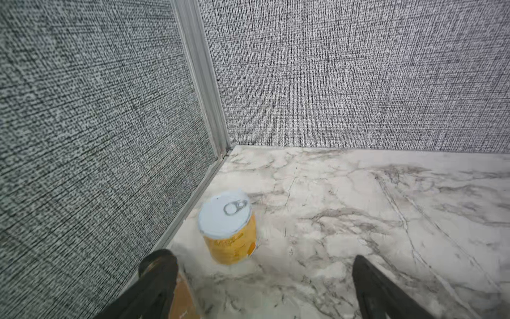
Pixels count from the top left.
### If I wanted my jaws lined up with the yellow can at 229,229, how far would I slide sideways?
That's 0.039 meters to the left.

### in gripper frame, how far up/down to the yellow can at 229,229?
Shift 0.080 meters down.

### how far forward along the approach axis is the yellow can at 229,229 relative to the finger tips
Close to 0.099 meters.

